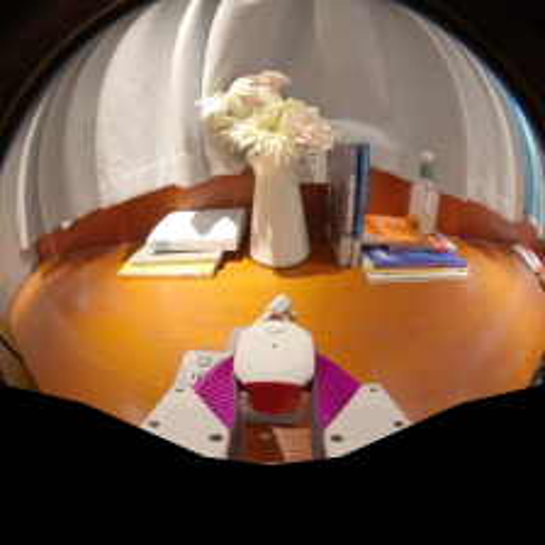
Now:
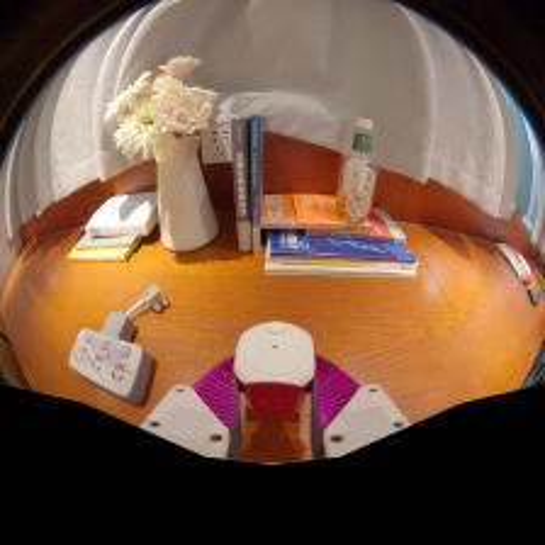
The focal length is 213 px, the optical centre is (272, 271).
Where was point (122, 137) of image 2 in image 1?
[245, 138]
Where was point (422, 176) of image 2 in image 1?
[464, 196]
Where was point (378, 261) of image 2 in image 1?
[444, 267]
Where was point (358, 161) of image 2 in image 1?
[425, 186]
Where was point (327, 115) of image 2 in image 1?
[390, 145]
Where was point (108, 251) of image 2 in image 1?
[185, 267]
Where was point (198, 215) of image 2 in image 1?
[299, 231]
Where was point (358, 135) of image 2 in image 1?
[425, 165]
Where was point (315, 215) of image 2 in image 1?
[393, 232]
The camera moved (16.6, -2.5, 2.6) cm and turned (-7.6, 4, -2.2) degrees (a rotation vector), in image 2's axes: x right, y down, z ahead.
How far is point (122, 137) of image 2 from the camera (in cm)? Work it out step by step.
Same point in image 1: (245, 138)
Lens distortion: too large to triangulate
Depth ≈ 19.0 cm
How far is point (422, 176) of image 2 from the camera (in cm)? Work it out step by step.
Same point in image 1: (464, 196)
Lens distortion: too large to triangulate
Depth ≈ 29.2 cm
